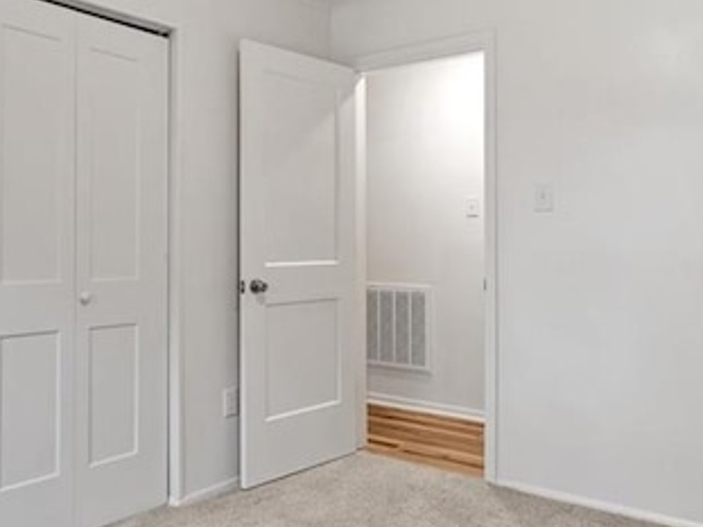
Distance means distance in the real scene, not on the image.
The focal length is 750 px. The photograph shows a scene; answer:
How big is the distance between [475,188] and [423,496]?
209 cm

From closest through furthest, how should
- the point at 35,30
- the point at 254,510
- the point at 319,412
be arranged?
1. the point at 35,30
2. the point at 254,510
3. the point at 319,412

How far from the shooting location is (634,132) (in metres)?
3.01

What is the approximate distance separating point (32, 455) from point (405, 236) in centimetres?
291

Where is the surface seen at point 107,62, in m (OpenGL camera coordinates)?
(-0.93, 0.77, -2.78)

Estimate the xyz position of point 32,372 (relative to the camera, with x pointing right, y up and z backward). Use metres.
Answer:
(-1.11, -0.37, -2.56)

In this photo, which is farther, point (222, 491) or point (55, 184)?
point (222, 491)

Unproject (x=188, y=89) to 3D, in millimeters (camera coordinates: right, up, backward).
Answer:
(-685, 732, -3078)

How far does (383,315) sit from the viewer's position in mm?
5034

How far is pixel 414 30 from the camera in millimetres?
3629

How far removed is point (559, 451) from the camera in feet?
10.7

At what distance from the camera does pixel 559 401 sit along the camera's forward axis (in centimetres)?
325

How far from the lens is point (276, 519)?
2.95m

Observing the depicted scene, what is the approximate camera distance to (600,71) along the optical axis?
10.1 ft

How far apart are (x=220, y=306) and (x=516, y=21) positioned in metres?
1.81

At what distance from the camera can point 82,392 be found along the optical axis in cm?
274

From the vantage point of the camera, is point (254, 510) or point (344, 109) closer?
point (254, 510)

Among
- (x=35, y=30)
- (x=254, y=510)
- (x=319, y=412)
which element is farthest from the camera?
(x=319, y=412)

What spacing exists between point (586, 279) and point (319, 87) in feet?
5.00

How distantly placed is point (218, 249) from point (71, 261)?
28.7 inches

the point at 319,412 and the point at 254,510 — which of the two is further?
the point at 319,412

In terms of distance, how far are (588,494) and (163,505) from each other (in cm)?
174

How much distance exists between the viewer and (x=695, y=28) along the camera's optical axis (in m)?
2.86
